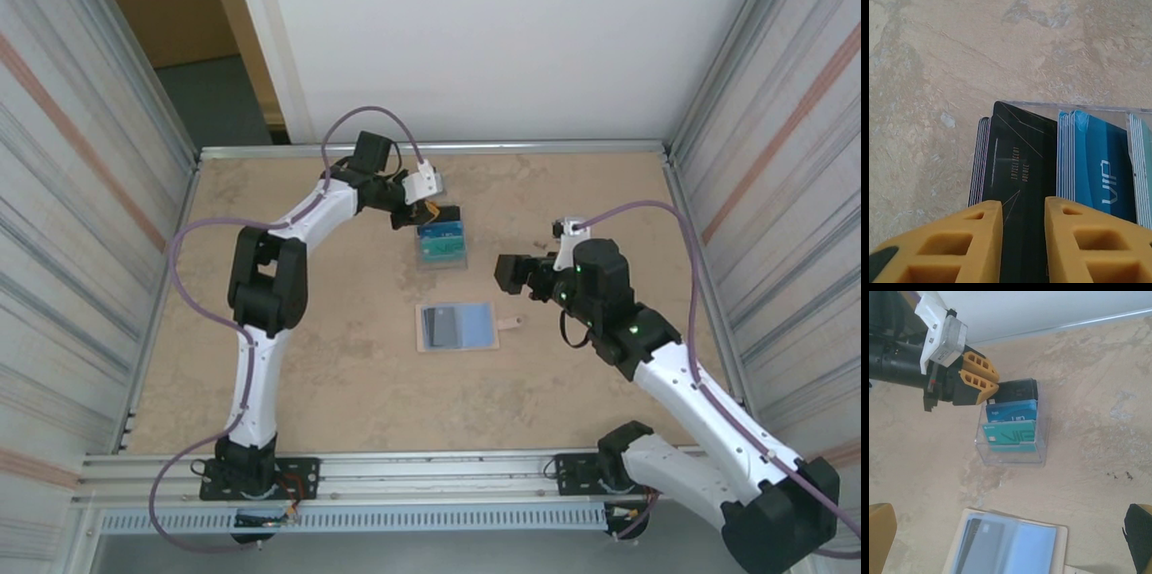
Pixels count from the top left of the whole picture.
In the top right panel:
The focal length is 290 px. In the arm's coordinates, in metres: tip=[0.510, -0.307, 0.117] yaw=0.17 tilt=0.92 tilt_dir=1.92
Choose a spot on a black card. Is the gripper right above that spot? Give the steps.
Black card: at (1021, 151)
Going straight down, the gripper lands at: (1039, 218)
Gap right in the picture ≈ -0.006 m
Gap up in the picture ≈ 0.028 m
Picture right, in the arm's axes = (cos(yaw), sin(yaw)) = (cos(0.17), sin(0.17)) = (0.986, 0.169)
Picture up, in the arm's axes = (-sin(yaw), cos(yaw)) = (-0.169, 0.986)
Move = gap right × picture right + gap up × picture up = -0.006 × (0.986, 0.169) + 0.028 × (-0.169, 0.986) = (-0.011, 0.027) m
New position = tip + move = (0.510, -0.307) + (-0.011, 0.027) = (0.499, -0.280) m
Length of the move = √((-0.011)² + 0.027²) = 0.029 m
Lined up (within 0.02 m)? 0.029 ≥ 0.02, so no
